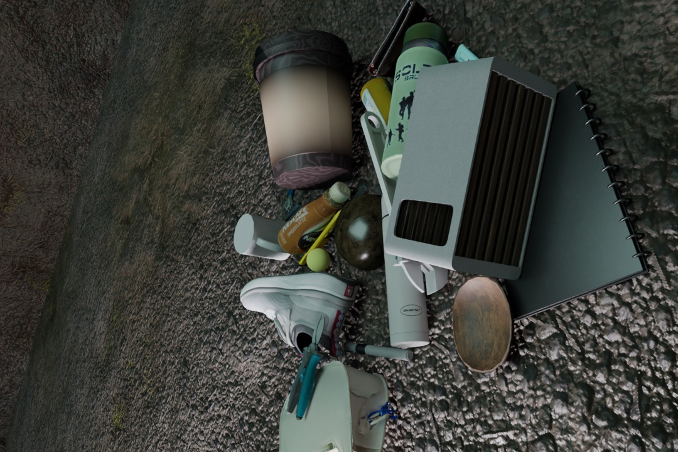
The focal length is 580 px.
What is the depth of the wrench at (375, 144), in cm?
78.9
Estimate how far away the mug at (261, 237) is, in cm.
107.2
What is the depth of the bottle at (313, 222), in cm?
99.1
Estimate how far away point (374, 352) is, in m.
0.838
